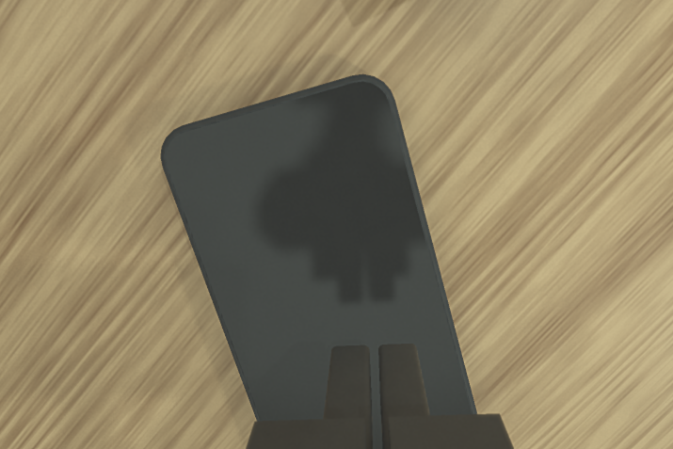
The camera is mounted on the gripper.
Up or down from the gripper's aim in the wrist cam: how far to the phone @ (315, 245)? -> Estimate: 1.0in up.
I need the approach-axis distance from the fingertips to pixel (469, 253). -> 1.7in along the approach axis.
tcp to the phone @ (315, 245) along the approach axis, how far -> Roughly 1.3in ahead of the tips.
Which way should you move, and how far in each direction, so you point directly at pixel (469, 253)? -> The move is 1.2in right and 0.8in up.
